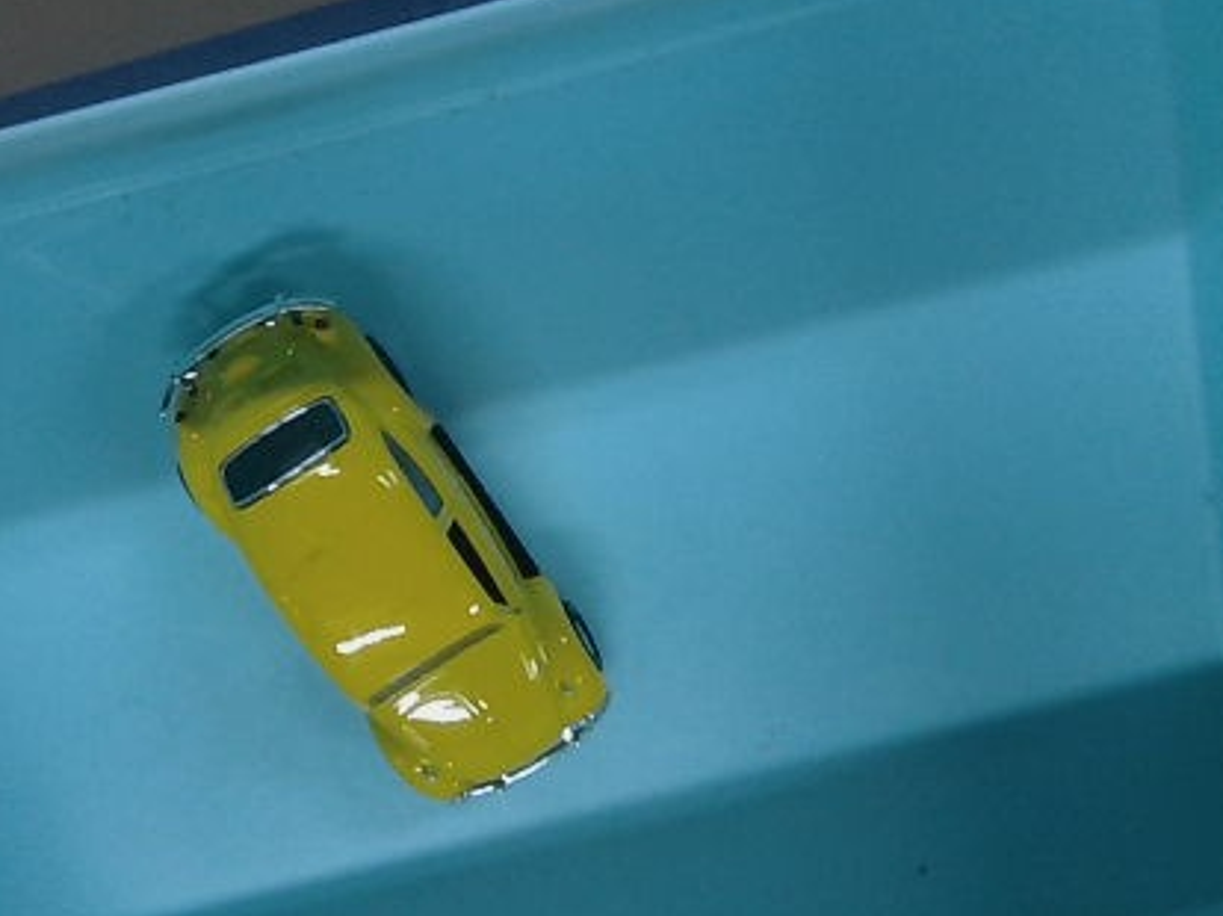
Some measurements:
Grasp planning: width of the yellow beetle car?
[A] 4 cm [B] 2 cm

[A]

The yellow beetle car — real length?
[A] 10 cm [B] 20 cm [C] 5 cm

[A]

